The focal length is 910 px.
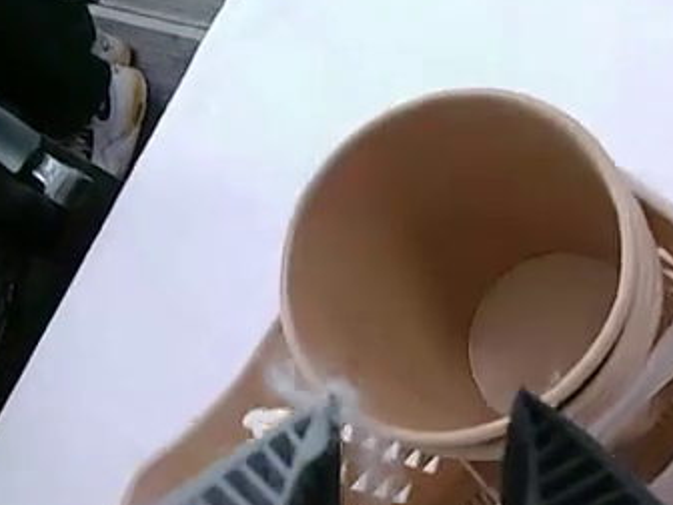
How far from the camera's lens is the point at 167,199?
43.4 cm

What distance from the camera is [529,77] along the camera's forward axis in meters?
0.360

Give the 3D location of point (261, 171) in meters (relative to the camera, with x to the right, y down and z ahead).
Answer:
(-0.034, -0.037, 0.412)

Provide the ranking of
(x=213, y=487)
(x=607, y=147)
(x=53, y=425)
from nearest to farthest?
(x=213, y=487) → (x=607, y=147) → (x=53, y=425)

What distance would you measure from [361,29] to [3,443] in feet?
0.851

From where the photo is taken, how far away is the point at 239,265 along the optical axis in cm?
40.7

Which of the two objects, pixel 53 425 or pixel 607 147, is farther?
pixel 53 425

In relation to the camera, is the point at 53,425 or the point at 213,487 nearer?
the point at 213,487

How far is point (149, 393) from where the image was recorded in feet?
1.353

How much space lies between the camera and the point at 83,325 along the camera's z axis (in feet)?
1.441

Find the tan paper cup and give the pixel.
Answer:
(421, 233)

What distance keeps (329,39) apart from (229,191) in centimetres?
8.3

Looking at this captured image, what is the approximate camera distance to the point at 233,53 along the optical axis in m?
0.436

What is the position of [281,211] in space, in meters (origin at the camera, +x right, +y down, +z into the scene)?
(-0.024, -0.018, 0.403)

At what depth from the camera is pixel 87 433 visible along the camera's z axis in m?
0.423

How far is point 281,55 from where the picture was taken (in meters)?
0.422

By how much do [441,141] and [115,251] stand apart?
280 mm

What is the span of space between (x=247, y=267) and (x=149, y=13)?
4.368 ft
